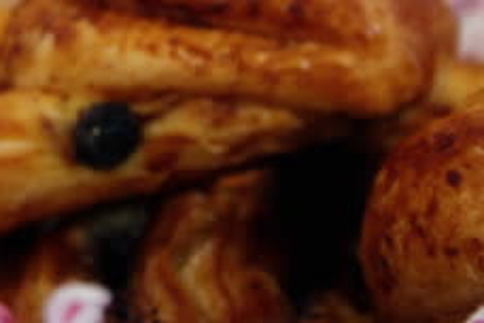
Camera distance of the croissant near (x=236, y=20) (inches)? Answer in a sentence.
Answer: From where the picture was taken, the croissant near (x=236, y=20) is about 18.4 inches away.
